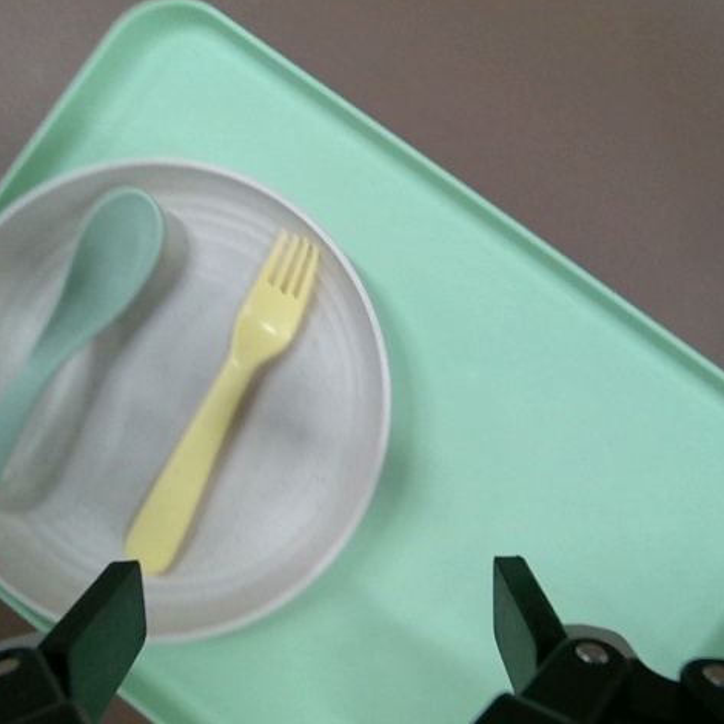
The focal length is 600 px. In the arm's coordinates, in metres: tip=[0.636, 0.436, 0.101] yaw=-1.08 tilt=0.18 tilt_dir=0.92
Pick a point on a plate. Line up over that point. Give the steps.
Plate: pixel (296, 473)
Going straight down, the gripper lands at: (347, 509)
Gap right in the picture ≈ -0.024 m
Gap up in the picture ≈ 0.013 m
Picture right, in the arm's axes = (cos(yaw), sin(yaw)) = (cos(-1.08), sin(-1.08)) = (0.471, -0.882)
Picture up, in the arm's axes = (-sin(yaw), cos(yaw)) = (0.882, 0.471)
Move = gap right × picture right + gap up × picture up = -0.024 × (0.471, -0.882) + 0.013 × (0.882, 0.471) = (0.000, 0.027) m
Target = tip + move = (0.636, 0.436) + (0.000, 0.027) = (0.636, 0.463) m
Length of the move = √(0.000² + 0.027²) = 0.027 m
Lined up before the move (within 0.02 m)? 0.027 ≥ 0.02, so no
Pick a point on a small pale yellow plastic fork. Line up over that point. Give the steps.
Small pale yellow plastic fork: pixel (271, 311)
Going straight down, the gripper lands at: (347, 509)
Gap right in the picture ≈ -0.031 m
Gap up in the picture ≈ 0.084 m
Picture right, in the arm's axes = (cos(yaw), sin(yaw)) = (cos(-1.08), sin(-1.08)) = (0.471, -0.882)
Picture up, in the arm's axes = (-sin(yaw), cos(yaw)) = (0.882, 0.471)
Move = gap right × picture right + gap up × picture up = -0.031 × (0.471, -0.882) + 0.084 × (0.882, 0.471) = (0.059, 0.067) m
Target = tip + move = (0.636, 0.436) + (0.059, 0.067) = (0.695, 0.503) m
Length of the move = √(0.059² + 0.067²) = 0.089 m
Lined up before the move (within 0.02 m)? 0.089 ≥ 0.02, so no
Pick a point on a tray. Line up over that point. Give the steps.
Tray: pixel (566, 438)
Going straight down, the gripper lands at: (347, 509)
Gap right in the picture ≈ 0.094 m
Gap up in the picture ≈ 0.027 m
Picture right, in the arm's axes = (cos(yaw), sin(yaw)) = (cos(-1.08), sin(-1.08)) = (0.471, -0.882)
Picture up, in the arm's axes = (-sin(yaw), cos(yaw)) = (0.882, 0.471)
Move = gap right × picture right + gap up × picture up = 0.094 × (0.471, -0.882) + 0.027 × (0.882, 0.471) = (0.068, -0.070) m
Target = tip + move = (0.636, 0.436) + (0.068, -0.070) = (0.704, 0.366) m
Length of the move = √(0.068² + (-0.070)²) = 0.098 m
Lined up before the move (within 0.02 m)? 0.098 ≥ 0.02, so no
